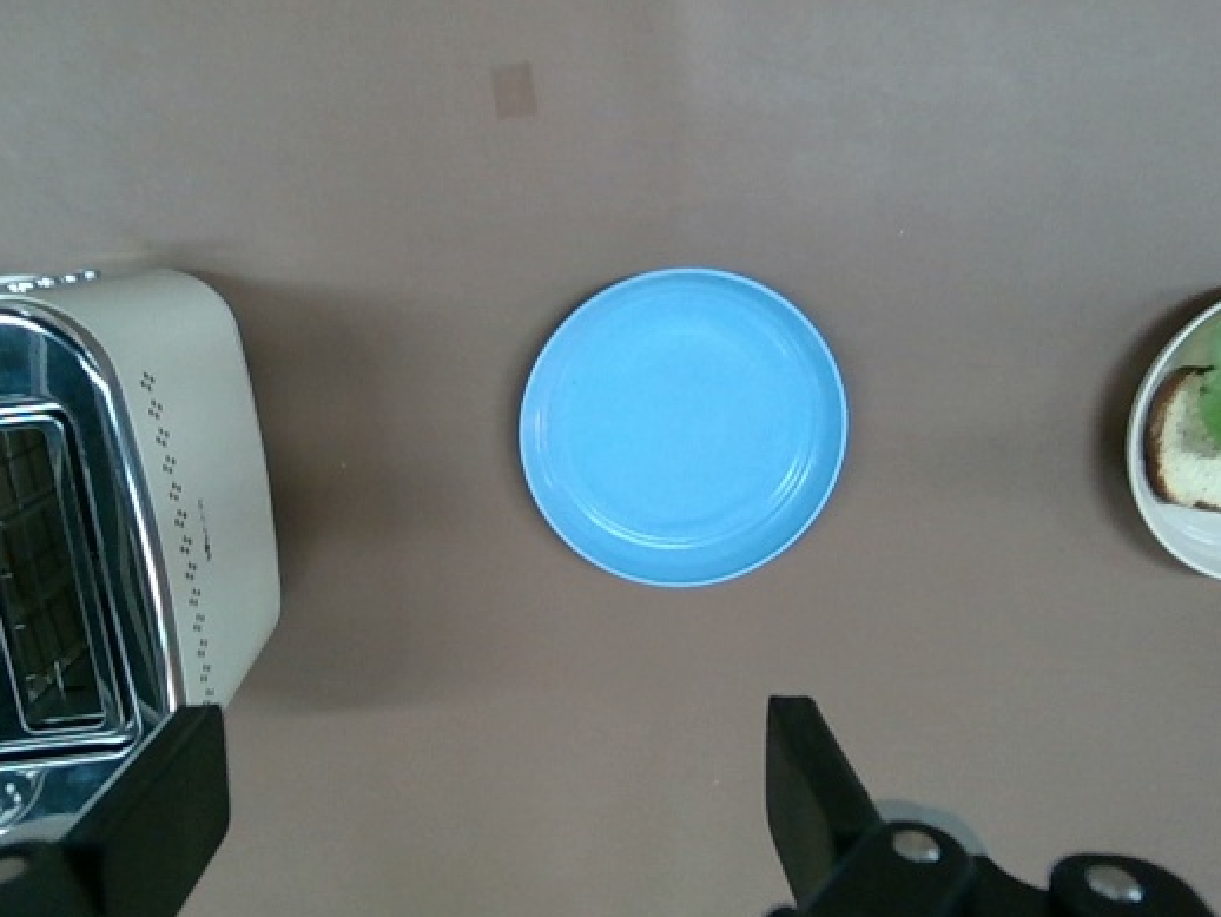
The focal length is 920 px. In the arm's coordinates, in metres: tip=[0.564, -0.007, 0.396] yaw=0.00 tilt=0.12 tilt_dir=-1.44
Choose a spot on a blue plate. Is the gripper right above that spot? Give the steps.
Blue plate: at (682, 425)
Going straight down, the gripper lands at: (533, 339)
Offset right in the picture ≈ 0.091 m
Offset up in the picture ≈ -0.055 m
Picture right, in the arm's axes = (cos(yaw), sin(yaw)) = (cos(0.00), sin(0.00)) = (1.000, 0.000)
Picture up, in the arm's axes = (-sin(yaw), cos(yaw)) = (0.000, 1.000)
Move = offset right · picture right + offset up · picture up = 0.091 · (1.000, 0.000) + (-0.055) · (0.000, 1.000) = (0.091, -0.055) m
Goal = tip + move = (0.564, -0.007) + (0.091, -0.055) = (0.655, -0.062) m
Distance to move = √(0.091² + (-0.055)²) = 0.106 m
Lined up (within 0.02 m)? 0.106 ≥ 0.02, so no
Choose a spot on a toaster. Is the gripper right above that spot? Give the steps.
Toaster: at (74, 411)
Going straight down, the gripper lands at: (533, 339)
Offset right in the picture ≈ -0.189 m
Offset up in the picture ≈ 0.005 m (measured parallel to the ground, though from here the point appears below the landing spot)
Picture right, in the arm's axes = (cos(yaw), sin(yaw)) = (cos(0.00), sin(0.00)) = (1.000, 0.000)
Picture up, in the arm's axes = (-sin(yaw), cos(yaw)) = (0.000, 1.000)
Move = offset right · picture right + offset up · picture up = -0.189 · (1.000, 0.000) + 0.005 · (0.000, 1.000) = (-0.189, 0.005) m
Goal = tip + move = (0.564, -0.007) + (-0.189, 0.005) = (0.375, -0.002) m
Distance to move = √((-0.189)² + 0.005²) = 0.189 m
Lined up (within 0.02 m)? 0.189 ≥ 0.02, so no
